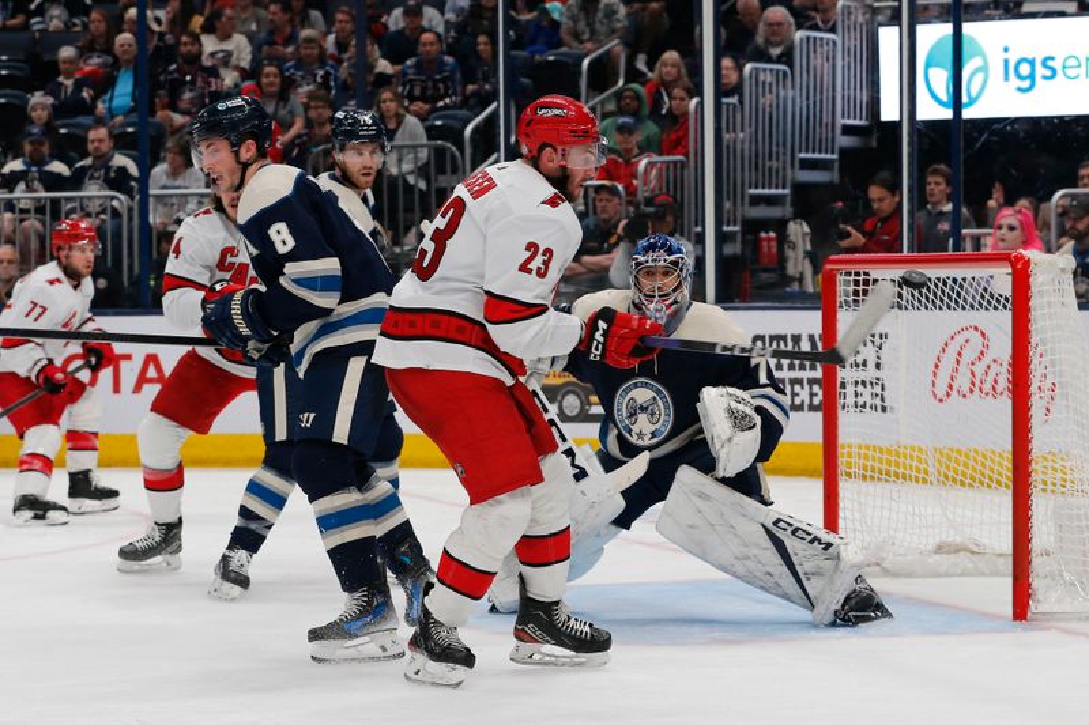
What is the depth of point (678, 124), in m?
16.97
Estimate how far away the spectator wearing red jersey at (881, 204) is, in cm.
1493.7
